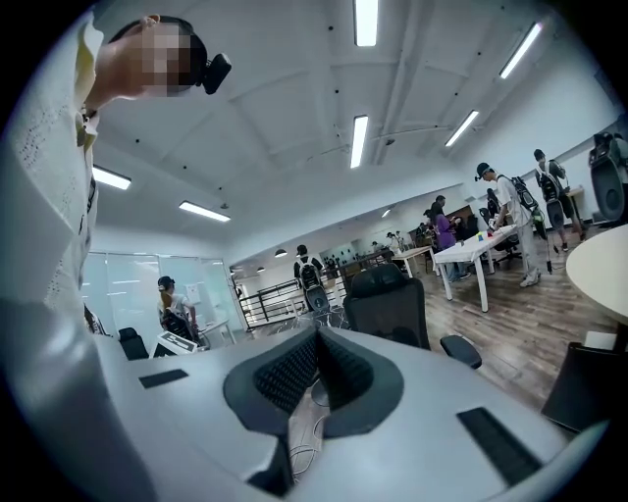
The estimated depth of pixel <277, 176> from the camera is 12.5 ft.
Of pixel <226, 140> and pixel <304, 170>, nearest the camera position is pixel <226, 140>.
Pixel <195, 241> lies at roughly 11.9 ft from the camera.
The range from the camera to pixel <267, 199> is 14.8 ft.
